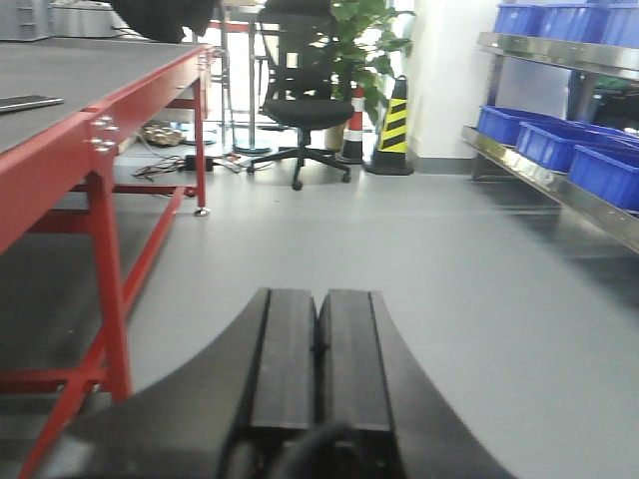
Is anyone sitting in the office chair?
No, the office chair is empty.
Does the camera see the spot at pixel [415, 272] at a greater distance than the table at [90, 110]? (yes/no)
yes
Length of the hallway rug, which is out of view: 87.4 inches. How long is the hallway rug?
87.4 inches.
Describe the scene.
This is an indoor workspace with a smooth grey floor and a red-framed table on the left. Metal shelves with blue bins stand on the right, and a black office chair, cones and a leafy plant are at the back. Dark gripper fingers show at the bottom of the view.
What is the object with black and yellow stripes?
It is a safety cone.
